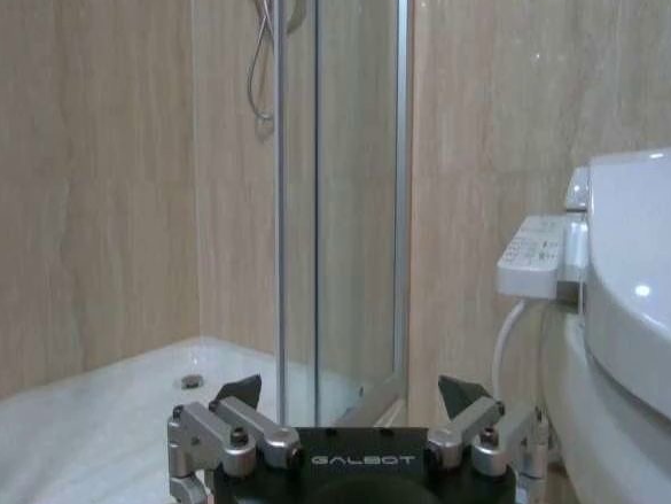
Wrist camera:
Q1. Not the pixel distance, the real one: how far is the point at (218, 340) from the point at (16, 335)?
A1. 24.4 inches

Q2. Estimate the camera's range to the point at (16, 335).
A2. 40.1 inches

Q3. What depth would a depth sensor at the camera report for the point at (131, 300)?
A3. 50.6 inches

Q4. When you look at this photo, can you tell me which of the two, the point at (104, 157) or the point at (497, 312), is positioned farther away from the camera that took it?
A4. The point at (104, 157)

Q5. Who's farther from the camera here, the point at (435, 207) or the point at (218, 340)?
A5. The point at (218, 340)

